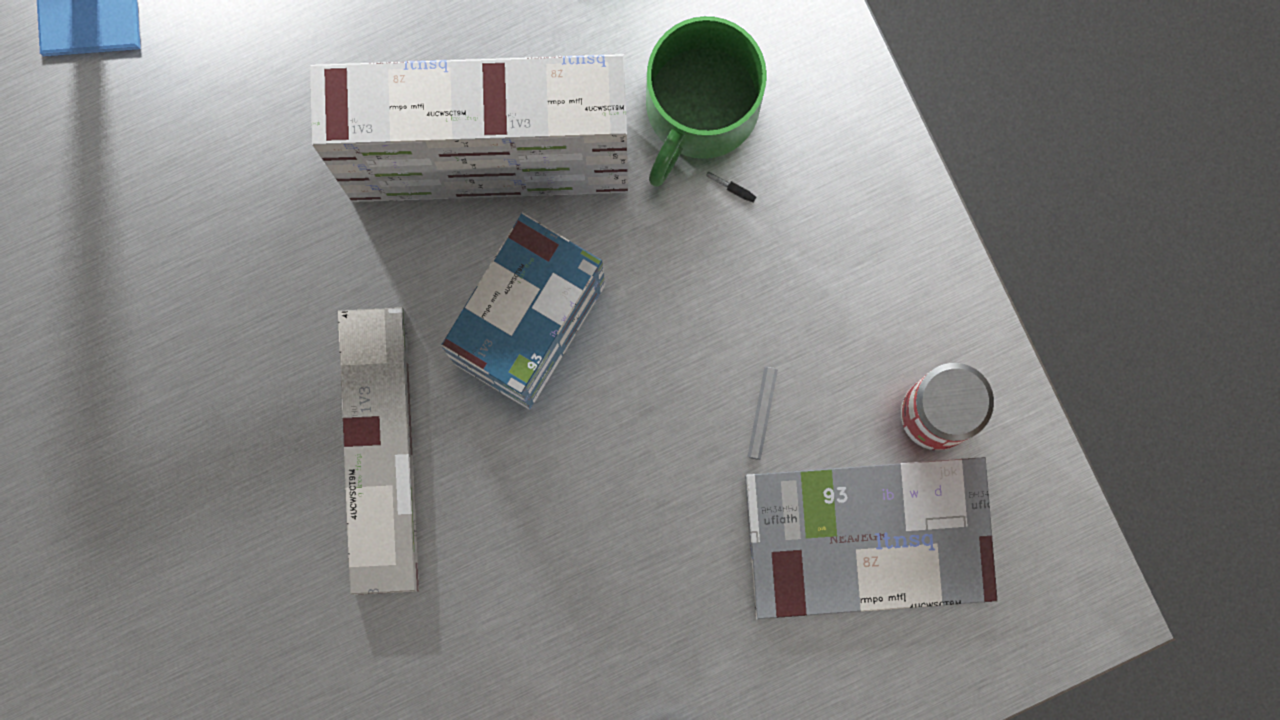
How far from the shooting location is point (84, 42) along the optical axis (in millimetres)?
2299

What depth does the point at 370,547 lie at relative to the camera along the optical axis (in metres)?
2.246

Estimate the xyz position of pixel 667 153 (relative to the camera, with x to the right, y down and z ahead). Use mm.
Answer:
(19, -143, 2209)

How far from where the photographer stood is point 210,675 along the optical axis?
2.278 m

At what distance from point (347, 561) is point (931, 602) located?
1.370 feet

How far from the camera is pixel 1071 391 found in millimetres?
3009

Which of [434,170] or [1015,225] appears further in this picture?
[1015,225]

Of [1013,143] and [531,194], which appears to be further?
[1013,143]

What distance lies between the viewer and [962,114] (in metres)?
3.030

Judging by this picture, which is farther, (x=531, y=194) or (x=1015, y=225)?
(x=1015, y=225)

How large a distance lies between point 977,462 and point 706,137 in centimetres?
30.5

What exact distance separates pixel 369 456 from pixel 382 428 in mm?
22

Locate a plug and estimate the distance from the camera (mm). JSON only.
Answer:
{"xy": [733, 188], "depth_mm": 2298}

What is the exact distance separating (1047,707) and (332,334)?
977 millimetres

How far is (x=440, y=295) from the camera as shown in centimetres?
230.0

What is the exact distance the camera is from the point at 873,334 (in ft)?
7.538

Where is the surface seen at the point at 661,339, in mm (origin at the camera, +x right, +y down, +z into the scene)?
(15, -15, 2297)

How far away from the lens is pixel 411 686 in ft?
7.471
